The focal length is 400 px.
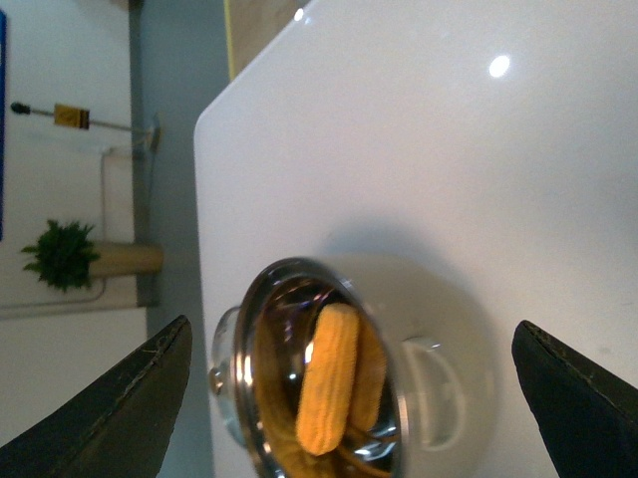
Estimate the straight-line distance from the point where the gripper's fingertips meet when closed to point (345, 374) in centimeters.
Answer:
29.6

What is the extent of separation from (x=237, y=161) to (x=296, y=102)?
17.2 cm

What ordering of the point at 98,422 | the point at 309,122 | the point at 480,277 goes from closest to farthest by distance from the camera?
the point at 98,422 → the point at 480,277 → the point at 309,122

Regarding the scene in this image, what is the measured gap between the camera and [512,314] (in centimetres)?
33.5

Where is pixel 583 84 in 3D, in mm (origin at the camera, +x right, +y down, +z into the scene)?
(206, -124, 306)

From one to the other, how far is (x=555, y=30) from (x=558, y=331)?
244 mm

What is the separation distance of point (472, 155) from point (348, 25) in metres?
0.25

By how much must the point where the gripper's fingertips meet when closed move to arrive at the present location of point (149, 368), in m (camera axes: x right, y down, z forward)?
(-0.042, 0.003, -0.022)

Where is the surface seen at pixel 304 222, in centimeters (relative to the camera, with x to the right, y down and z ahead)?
(-2.0, -2.9, 54.7)

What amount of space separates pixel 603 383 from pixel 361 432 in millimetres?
361

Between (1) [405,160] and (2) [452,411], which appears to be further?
(1) [405,160]

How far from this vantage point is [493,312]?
347 millimetres

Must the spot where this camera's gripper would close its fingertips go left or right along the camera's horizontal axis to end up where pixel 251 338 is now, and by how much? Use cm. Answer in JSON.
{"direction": "left", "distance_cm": 7.7}

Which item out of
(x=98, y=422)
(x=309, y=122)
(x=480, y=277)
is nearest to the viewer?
(x=98, y=422)

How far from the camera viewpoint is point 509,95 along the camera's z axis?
34.8cm

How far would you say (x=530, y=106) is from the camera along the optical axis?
0.33 m

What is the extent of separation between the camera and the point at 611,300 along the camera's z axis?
0.29 meters

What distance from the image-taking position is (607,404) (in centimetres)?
7.1

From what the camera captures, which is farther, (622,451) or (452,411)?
(452,411)

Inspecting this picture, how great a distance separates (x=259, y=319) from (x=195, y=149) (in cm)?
53.8

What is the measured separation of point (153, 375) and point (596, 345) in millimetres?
323

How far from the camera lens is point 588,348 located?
0.29 m

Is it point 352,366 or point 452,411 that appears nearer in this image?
point 452,411

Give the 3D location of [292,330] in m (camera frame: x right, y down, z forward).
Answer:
(-0.029, 0.094, 0.433)

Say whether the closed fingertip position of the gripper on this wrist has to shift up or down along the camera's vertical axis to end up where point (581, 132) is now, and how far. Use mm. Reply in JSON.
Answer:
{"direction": "up", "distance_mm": 109}

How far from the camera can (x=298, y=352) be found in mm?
439

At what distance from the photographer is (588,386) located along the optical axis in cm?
7.5
